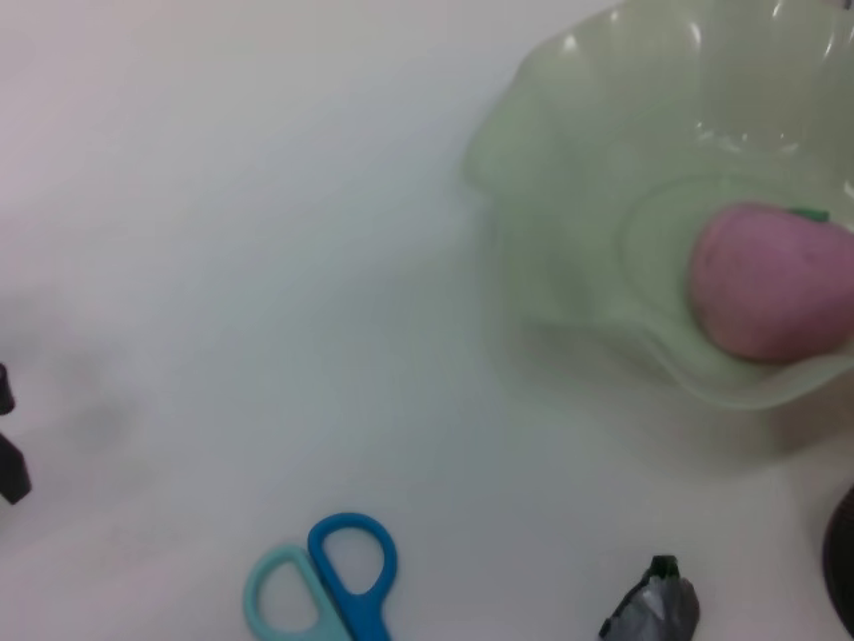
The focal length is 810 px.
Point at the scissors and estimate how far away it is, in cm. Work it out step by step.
Location: (356, 620)
Edges: (248, 576), (394, 576)
Size in the image = 394 - 248 = 146 px
True size ≈ 4.9 cm
Depth = focal length × true size / size in the image = 810 × 4.9 / 146 = 27.2 cm
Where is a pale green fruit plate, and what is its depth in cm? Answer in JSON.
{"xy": [662, 112], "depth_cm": 37.4}
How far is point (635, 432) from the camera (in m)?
0.303
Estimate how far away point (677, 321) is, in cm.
32.9
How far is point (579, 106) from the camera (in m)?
0.362
